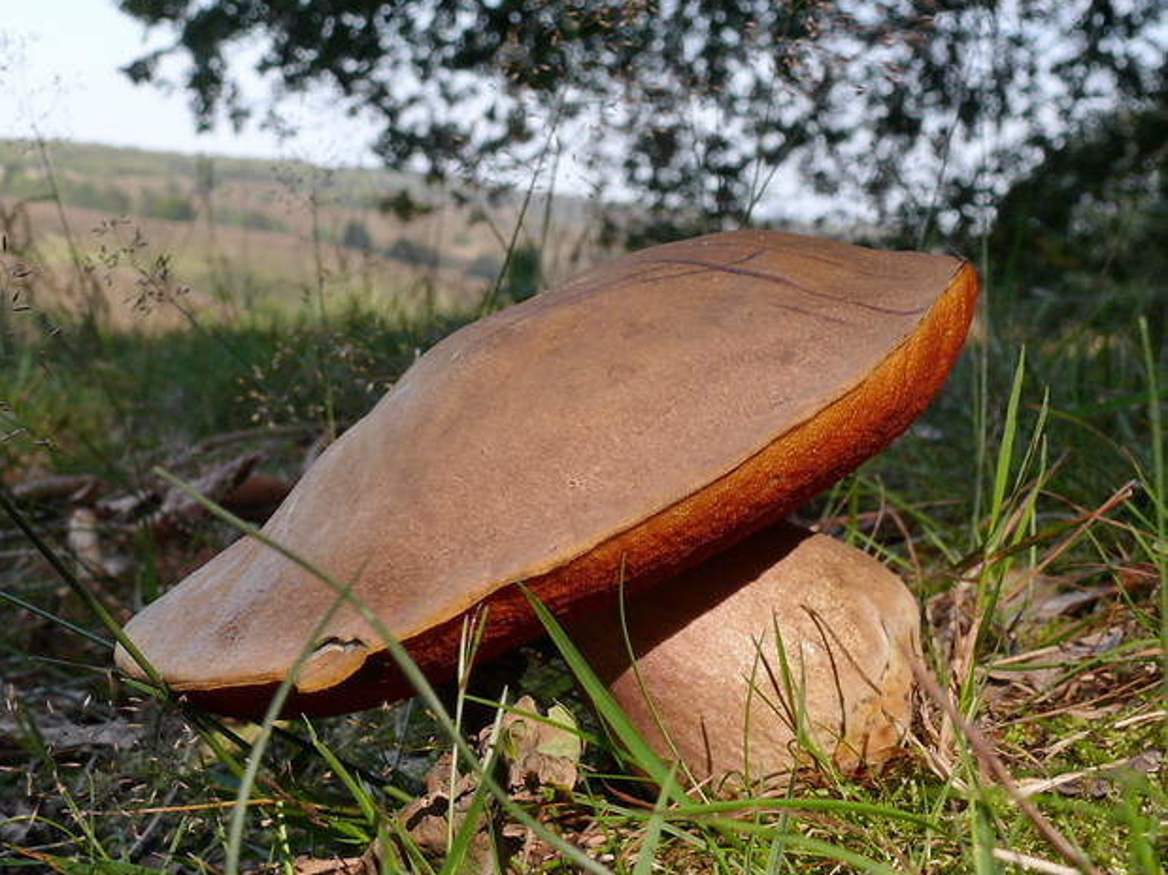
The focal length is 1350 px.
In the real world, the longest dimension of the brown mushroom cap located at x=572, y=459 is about 13.6cm.
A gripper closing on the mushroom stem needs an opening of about 5.3cm.
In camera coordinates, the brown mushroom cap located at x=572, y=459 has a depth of 19.2cm.
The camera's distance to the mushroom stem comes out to 22.4cm.
